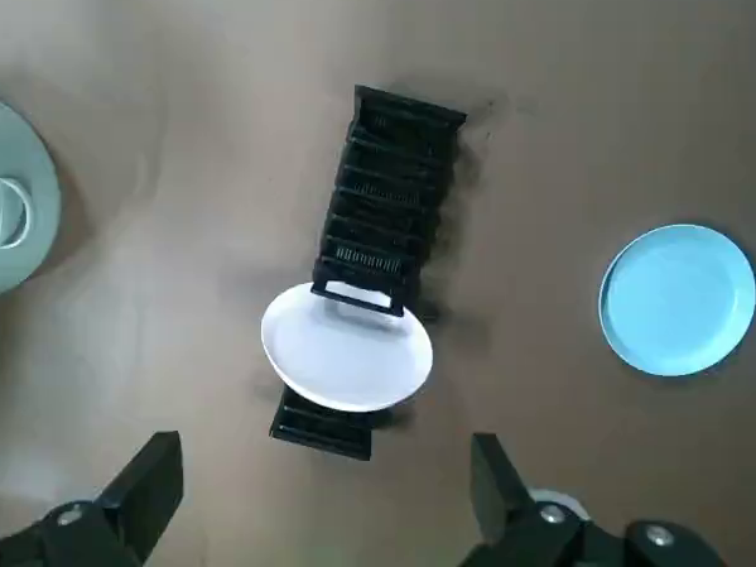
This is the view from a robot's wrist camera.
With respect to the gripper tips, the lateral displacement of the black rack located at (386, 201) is 0.041 metres to the right.
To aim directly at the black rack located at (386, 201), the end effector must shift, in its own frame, up.
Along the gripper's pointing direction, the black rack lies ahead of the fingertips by 0.411 metres.
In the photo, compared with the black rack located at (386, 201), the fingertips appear lower.
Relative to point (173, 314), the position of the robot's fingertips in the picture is lower.
